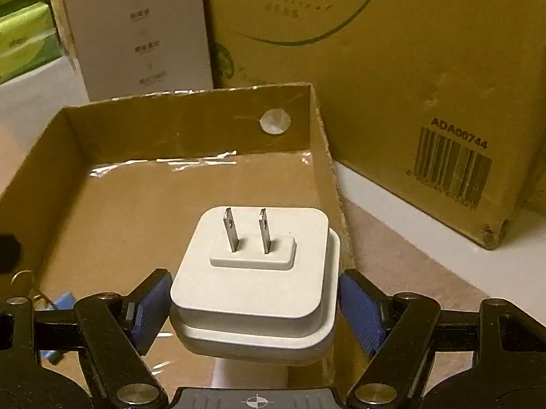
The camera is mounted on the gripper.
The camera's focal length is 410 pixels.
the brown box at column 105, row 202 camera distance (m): 0.31
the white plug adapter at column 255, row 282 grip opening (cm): 5
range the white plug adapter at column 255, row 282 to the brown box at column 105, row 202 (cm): 23
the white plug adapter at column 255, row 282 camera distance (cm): 12
